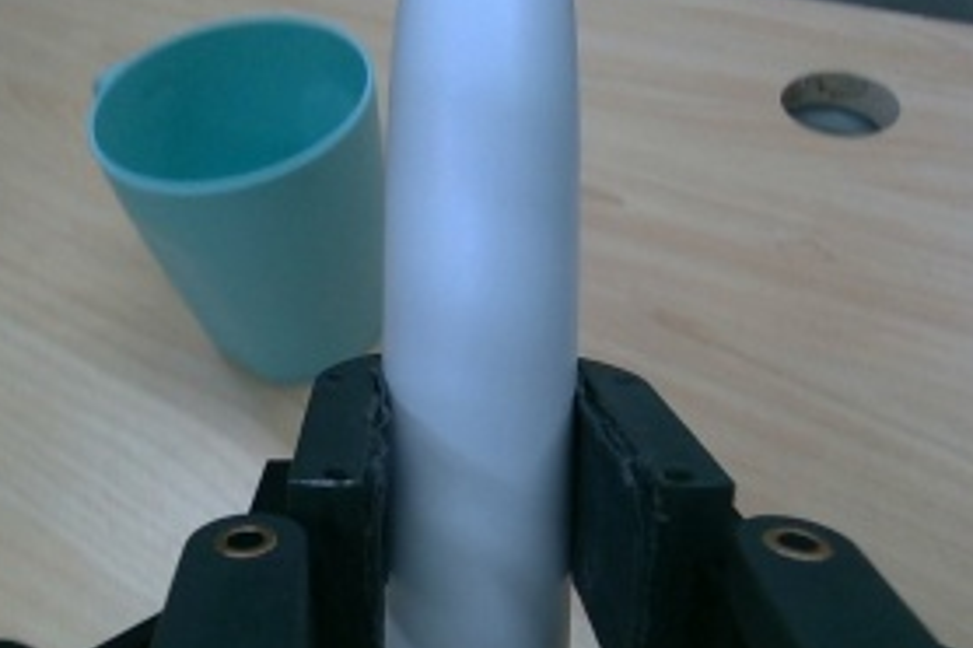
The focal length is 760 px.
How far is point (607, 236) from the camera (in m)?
0.309
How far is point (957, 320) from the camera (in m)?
0.265
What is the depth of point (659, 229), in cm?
30.8
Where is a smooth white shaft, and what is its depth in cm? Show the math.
Position in the image: (484, 99)
Edges: (385, 370), (571, 371)
Span in the image = √((571 − 385)² + (371 − 370)²) = 186 px
Real span ≈ 2.2 cm
Distance from the camera = focal length × real span / span in the image = 760 × 2.2 / 186 = 9.0 cm
